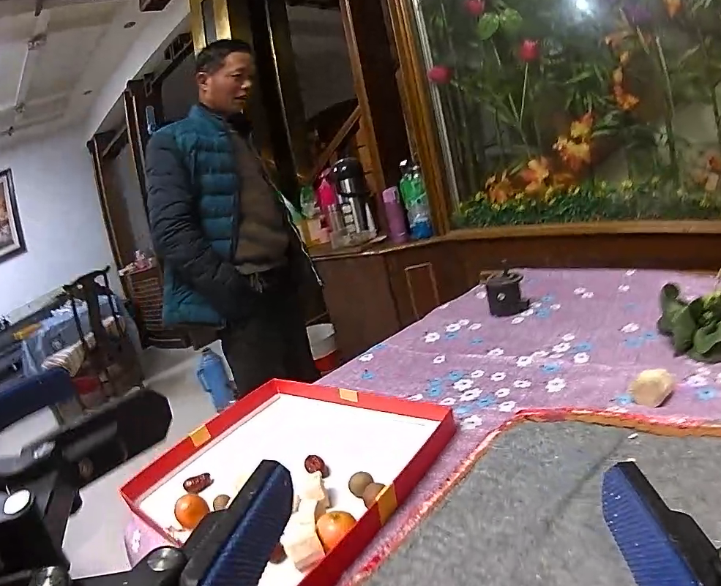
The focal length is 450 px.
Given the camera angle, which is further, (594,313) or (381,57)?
(381,57)

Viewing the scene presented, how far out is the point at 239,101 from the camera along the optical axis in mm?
1124

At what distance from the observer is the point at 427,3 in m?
1.53

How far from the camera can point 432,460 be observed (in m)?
0.40

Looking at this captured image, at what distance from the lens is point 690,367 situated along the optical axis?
0.41 meters

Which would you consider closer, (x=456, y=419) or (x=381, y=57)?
(x=456, y=419)

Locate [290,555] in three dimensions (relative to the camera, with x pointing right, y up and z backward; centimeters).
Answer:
(-6.2, -19.7, -30.1)

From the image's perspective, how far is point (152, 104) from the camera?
138.94 inches

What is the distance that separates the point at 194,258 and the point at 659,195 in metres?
1.40

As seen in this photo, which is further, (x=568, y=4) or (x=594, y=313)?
(x=568, y=4)

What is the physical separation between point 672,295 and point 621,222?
95.5 cm

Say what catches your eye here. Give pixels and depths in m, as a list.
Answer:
- grey mat (580, 572): 0.227 m

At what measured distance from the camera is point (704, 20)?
0.90 meters

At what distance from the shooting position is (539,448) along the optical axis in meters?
0.36

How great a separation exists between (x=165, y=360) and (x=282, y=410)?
146.23 inches

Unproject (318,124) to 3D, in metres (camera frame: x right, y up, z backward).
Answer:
(-0.269, 0.976, -2.496)

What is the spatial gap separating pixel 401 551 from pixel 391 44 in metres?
2.04

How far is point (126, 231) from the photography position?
4639mm
